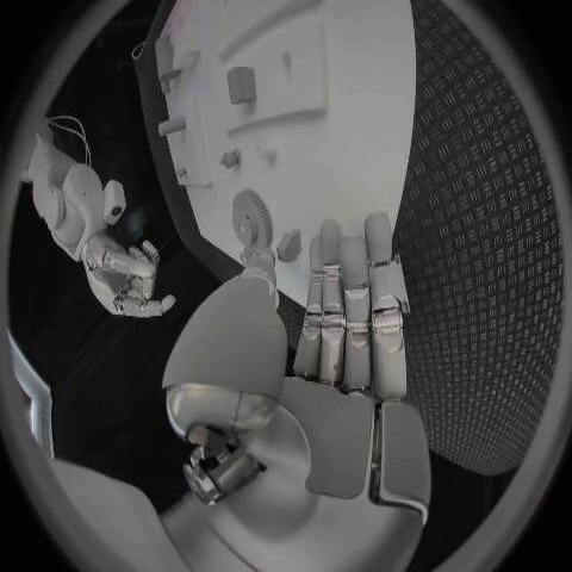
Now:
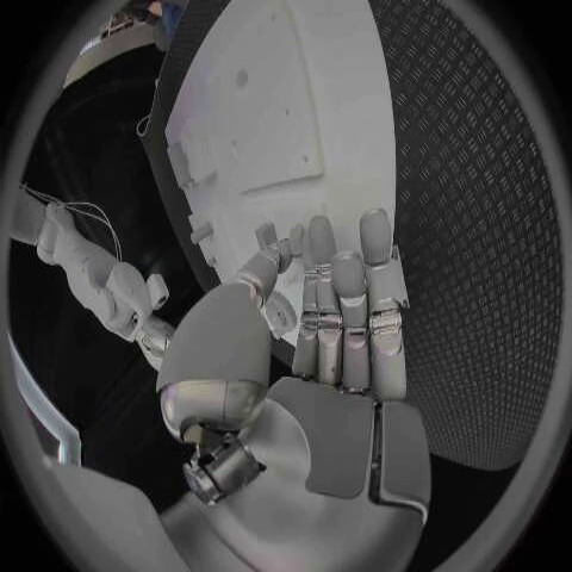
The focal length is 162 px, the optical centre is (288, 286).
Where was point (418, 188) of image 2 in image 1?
moved
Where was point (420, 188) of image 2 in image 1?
moved
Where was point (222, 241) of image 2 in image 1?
[194, 138]
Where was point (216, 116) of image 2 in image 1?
out of view
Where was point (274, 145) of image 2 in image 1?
out of view
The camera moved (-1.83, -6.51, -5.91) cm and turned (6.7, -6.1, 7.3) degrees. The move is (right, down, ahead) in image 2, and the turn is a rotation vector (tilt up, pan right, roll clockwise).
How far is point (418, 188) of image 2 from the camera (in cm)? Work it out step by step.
Match in image 1: it moved, so can't triangulate
Depth: about 7.4 cm
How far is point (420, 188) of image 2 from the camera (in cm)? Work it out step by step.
Match in image 1: it moved, so can't triangulate
Depth: about 7.4 cm
